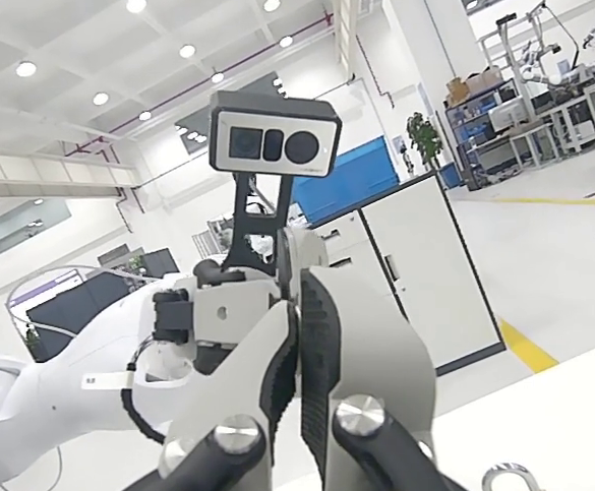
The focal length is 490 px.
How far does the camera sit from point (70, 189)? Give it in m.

6.52

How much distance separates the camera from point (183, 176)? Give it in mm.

6458

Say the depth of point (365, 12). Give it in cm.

658

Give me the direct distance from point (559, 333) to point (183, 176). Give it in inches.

206

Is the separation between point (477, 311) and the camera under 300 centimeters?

Yes

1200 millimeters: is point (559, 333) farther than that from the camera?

Yes

